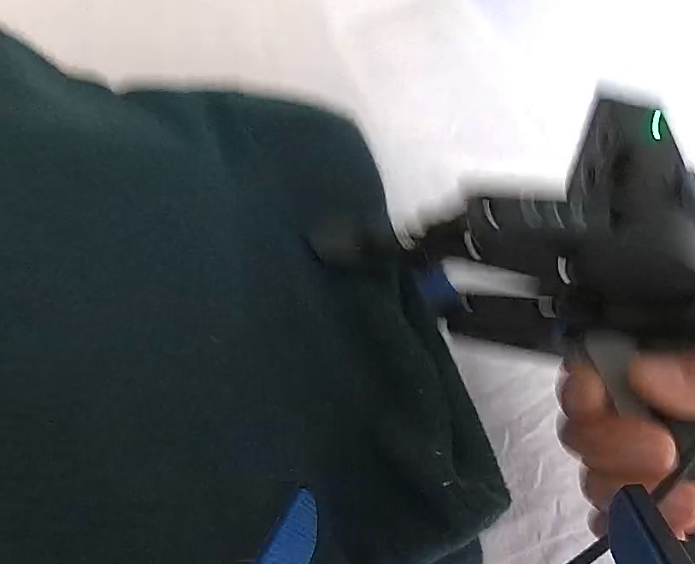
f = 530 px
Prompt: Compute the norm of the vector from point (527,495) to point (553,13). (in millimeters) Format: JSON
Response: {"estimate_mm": 1692}

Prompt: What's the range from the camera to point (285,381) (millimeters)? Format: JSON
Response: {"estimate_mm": 256}

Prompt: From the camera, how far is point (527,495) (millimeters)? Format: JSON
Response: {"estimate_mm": 298}

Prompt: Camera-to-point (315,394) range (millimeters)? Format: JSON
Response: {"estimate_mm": 259}

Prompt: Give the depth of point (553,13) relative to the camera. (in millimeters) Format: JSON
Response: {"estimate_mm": 1516}

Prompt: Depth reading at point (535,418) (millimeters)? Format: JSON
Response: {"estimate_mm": 343}

